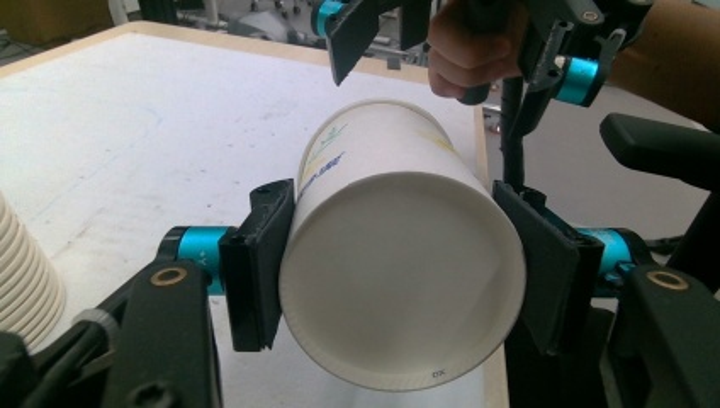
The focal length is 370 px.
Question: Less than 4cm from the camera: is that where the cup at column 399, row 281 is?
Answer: no

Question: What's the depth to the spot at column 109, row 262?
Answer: 22.6cm, roughly.

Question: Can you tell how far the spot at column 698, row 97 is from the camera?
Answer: Estimated at 26.9cm.

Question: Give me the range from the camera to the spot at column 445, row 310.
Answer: About 8.1cm from the camera.

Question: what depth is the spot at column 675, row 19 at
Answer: It's about 24.4cm away.

